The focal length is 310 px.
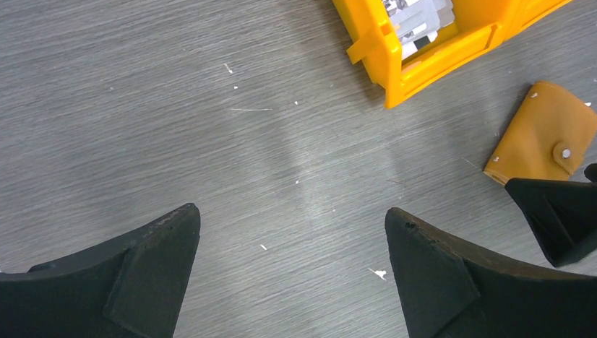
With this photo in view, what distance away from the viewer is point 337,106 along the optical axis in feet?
0.958

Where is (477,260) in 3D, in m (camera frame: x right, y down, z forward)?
(0.045, 0.023, 0.078)

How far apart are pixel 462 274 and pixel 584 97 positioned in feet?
1.222

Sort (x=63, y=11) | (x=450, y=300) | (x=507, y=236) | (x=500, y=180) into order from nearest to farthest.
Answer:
(x=450, y=300)
(x=63, y=11)
(x=500, y=180)
(x=507, y=236)

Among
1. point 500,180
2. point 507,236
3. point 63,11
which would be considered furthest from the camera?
point 507,236

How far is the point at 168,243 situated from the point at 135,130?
0.195 metres

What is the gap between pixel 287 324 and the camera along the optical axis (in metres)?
0.305

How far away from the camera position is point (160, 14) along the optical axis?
26.4cm

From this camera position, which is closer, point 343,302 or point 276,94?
point 276,94

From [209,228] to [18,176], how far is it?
165 millimetres

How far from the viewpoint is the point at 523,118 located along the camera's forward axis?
0.305 meters

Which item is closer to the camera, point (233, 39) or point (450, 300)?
point (450, 300)

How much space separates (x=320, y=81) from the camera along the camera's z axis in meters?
0.288

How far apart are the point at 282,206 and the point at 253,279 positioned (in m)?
0.076

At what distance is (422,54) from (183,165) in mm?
241

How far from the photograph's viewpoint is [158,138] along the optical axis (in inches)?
10.74

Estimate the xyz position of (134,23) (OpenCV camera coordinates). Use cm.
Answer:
(-13.8, -12.3, 26.1)

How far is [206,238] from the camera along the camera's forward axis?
0.286 meters

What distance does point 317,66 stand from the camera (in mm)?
286

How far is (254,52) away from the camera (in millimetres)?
277

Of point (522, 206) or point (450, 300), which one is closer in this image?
point (450, 300)

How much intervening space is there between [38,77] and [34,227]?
0.128 meters

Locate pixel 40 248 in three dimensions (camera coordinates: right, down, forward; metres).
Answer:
(-0.226, 0.070, 0.267)
